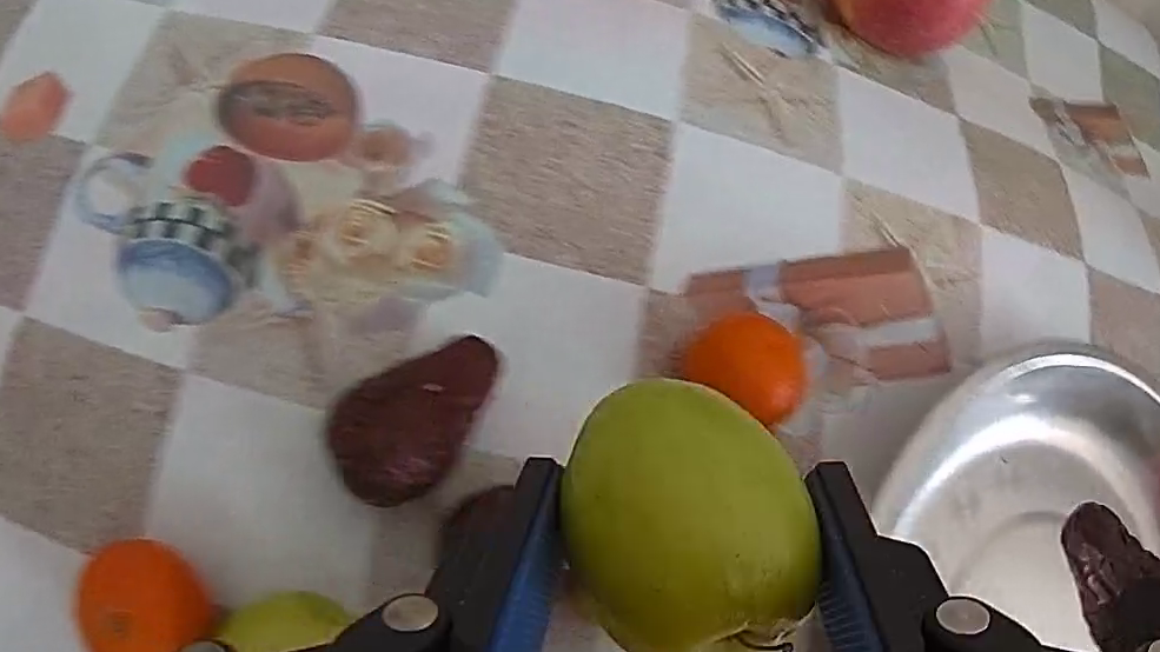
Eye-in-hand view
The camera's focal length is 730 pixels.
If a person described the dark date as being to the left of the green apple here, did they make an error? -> No
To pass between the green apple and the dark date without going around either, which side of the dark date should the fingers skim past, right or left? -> Right
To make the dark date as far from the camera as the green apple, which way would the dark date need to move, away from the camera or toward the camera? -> Toward the camera
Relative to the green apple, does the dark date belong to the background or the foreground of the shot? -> The background
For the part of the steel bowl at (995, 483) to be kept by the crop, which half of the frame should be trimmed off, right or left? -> Left
